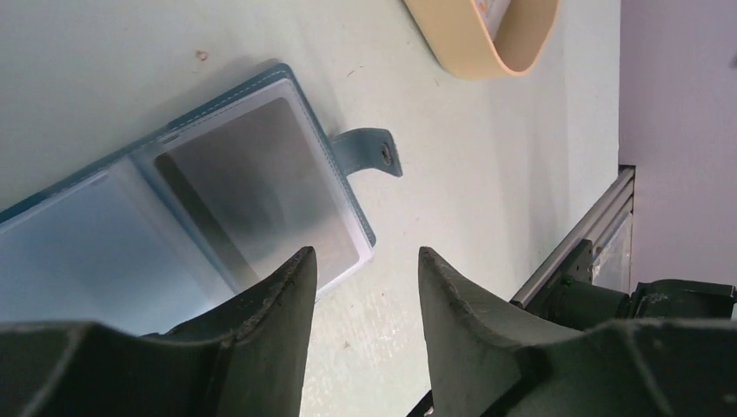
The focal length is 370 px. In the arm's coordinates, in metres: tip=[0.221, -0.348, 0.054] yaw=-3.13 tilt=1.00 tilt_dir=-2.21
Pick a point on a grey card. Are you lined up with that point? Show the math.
Grey card: pixel (269, 182)
Going straight down, the gripper lands at: (320, 241)
Error right in the image ~ -0.023 m
Error up in the image ~ 0.028 m
Image right, in the arm's axes = (cos(yaw), sin(yaw)) = (cos(-3.13), sin(-3.13)) = (-1.000, -0.012)
Image up, in the arm's axes = (-sin(yaw), cos(yaw)) = (0.012, -1.000)
Move = error right * image right + error up * image up = -0.023 * (-1.000, -0.012) + 0.028 * (0.012, -1.000) = (0.023, -0.028) m
New position = tip + move = (0.221, -0.348) + (0.023, -0.028) = (0.244, -0.376) m
Length of the move = sqrt(0.023**2 + (-0.028)**2) = 0.036 m
Lined up (within 0.02 m)? 0.036 >= 0.02, so no
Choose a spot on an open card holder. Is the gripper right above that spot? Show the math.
Open card holder: pixel (78, 252)
Going straight down, the gripper lands at: (320, 241)
Error right in the image ~ -0.087 m
Error up in the image ~ 0.009 m, after correcting for the viewing angle (in raw pixels, the point is below the landing spot)
Image right, in the arm's axes = (cos(yaw), sin(yaw)) = (cos(-3.13), sin(-3.13)) = (-1.000, -0.012)
Image up, in the arm's axes = (-sin(yaw), cos(yaw)) = (0.012, -1.000)
Move = error right * image right + error up * image up = -0.087 * (-1.000, -0.012) + 0.009 * (0.012, -1.000) = (0.087, -0.008) m
New position = tip + move = (0.221, -0.348) + (0.087, -0.008) = (0.308, -0.356) m
Length of the move = sqrt(0.087**2 + (-0.008)**2) = 0.087 m
Lined up (within 0.02 m)? 0.087 >= 0.02, so no
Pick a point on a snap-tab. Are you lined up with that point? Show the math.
Snap-tab: pixel (374, 152)
Going straight down, the gripper lands at: (320, 241)
Error right in the image ~ 0.023 m
Error up in the image ~ 0.041 m
Image right, in the arm's axes = (cos(yaw), sin(yaw)) = (cos(-3.13), sin(-3.13)) = (-1.000, -0.012)
Image up, in the arm's axes = (-sin(yaw), cos(yaw)) = (0.012, -1.000)
Move = error right * image right + error up * image up = 0.023 * (-1.000, -0.012) + 0.041 * (0.012, -1.000) = (-0.023, -0.041) m
New position = tip + move = (0.221, -0.348) + (-0.023, -0.041) = (0.198, -0.389) m
Length of the move = sqrt((-0.023)**2 + (-0.041)**2) = 0.047 m
Lined up (within 0.02 m)? 0.047 >= 0.02, so no
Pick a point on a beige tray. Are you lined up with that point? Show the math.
Beige tray: pixel (461, 43)
Going straight down, the gripper lands at: (320, 241)
Error right in the image ~ 0.087 m
Error up in the image ~ 0.100 m
Image right, in the arm's axes = (cos(yaw), sin(yaw)) = (cos(-3.13), sin(-3.13)) = (-1.000, -0.012)
Image up, in the arm's axes = (-sin(yaw), cos(yaw)) = (0.012, -1.000)
Move = error right * image right + error up * image up = 0.087 * (-1.000, -0.012) + 0.100 * (0.012, -1.000) = (-0.086, -0.101) m
New position = tip + move = (0.221, -0.348) + (-0.086, -0.101) = (0.135, -0.449) m
Length of the move = sqrt((-0.086)**2 + (-0.101)**2) = 0.133 m
Lined up (within 0.02 m)? 0.133 >= 0.02, so no
